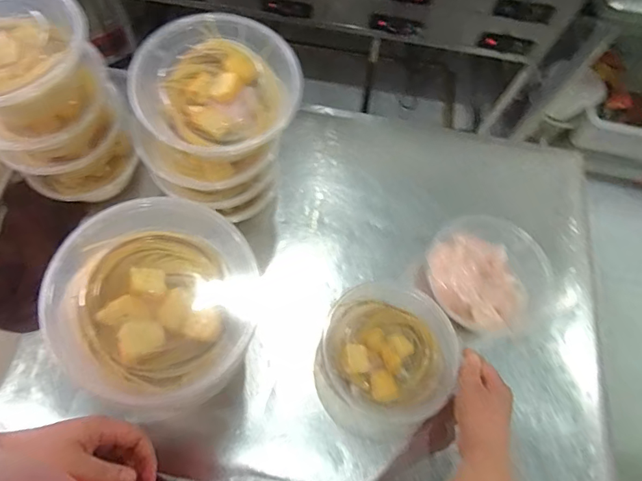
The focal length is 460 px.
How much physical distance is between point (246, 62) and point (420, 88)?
1.501m

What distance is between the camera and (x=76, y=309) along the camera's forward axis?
37.3 centimetres

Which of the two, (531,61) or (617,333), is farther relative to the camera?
(617,333)

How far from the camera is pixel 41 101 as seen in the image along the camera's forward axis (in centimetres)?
50.7

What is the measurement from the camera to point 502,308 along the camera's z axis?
674 millimetres

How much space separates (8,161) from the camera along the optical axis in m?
0.550

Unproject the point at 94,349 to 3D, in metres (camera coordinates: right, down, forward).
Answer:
(-0.183, 0.087, 0.371)

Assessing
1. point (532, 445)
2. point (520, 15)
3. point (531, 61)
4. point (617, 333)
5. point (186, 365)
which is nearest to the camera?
point (186, 365)

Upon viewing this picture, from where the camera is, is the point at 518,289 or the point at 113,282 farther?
the point at 518,289

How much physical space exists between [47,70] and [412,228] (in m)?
0.549

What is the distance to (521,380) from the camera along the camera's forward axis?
2.284 ft

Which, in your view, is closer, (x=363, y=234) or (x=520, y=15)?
(x=363, y=234)

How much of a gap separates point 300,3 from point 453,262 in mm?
912

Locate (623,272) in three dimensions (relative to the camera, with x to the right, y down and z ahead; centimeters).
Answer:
(109.1, 10.9, 177.5)

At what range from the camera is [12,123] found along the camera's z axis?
506 millimetres

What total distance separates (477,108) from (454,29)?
0.653 meters

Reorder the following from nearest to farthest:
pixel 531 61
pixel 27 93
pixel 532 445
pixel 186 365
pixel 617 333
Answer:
1. pixel 186 365
2. pixel 27 93
3. pixel 532 445
4. pixel 531 61
5. pixel 617 333

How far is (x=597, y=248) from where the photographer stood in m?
1.862

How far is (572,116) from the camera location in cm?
153.1

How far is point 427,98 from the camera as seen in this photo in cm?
187.3

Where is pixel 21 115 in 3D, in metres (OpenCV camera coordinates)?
(-0.346, -0.145, 0.506)

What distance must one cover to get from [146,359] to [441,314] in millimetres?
408

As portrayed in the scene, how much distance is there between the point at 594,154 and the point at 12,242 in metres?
1.772
